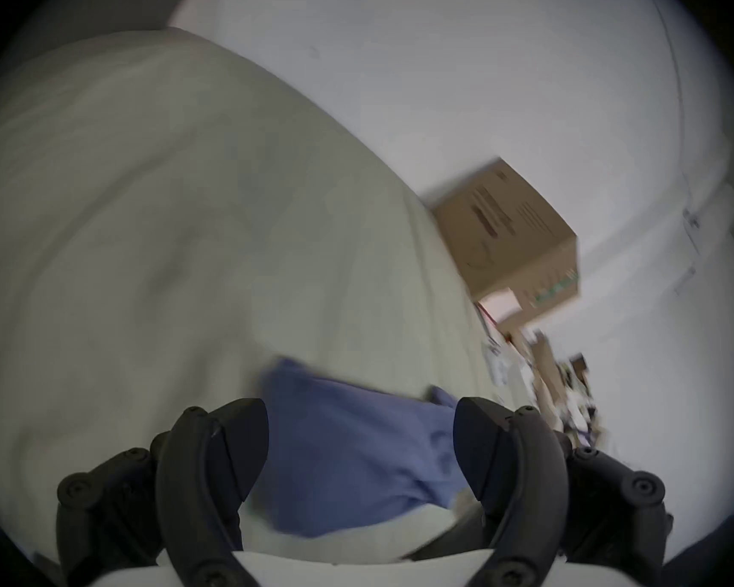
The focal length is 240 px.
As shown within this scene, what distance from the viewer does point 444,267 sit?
784mm

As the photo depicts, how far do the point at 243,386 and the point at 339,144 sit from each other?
0.680m

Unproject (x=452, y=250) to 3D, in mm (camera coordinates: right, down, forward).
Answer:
(391, -198, 1059)

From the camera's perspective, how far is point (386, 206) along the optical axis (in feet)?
1.997

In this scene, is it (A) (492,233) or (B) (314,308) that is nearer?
(B) (314,308)

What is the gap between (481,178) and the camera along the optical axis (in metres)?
1.082

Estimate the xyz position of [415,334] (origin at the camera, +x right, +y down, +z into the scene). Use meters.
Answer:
(0.076, 0.064, 0.374)

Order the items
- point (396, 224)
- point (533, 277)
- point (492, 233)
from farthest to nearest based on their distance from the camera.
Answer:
point (492, 233) → point (533, 277) → point (396, 224)

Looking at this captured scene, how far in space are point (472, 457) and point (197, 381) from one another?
0.156 metres

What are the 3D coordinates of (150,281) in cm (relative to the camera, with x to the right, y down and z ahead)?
(-14.8, -0.9, 12.3)

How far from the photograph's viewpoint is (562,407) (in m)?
1.275

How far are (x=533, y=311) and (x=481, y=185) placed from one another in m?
0.680

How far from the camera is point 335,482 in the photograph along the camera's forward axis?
0.144 meters

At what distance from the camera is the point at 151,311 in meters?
0.116

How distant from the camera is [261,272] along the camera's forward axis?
0.207 m

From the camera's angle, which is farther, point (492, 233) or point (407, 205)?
point (492, 233)

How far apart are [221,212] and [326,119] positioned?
71.2 centimetres

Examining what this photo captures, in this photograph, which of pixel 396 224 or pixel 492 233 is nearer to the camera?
pixel 396 224

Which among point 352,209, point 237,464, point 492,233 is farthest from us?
point 492,233

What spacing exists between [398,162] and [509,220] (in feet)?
1.853

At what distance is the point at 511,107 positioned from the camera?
77.9cm

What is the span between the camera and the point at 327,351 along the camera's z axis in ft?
0.727

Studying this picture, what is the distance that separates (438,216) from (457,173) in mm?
252
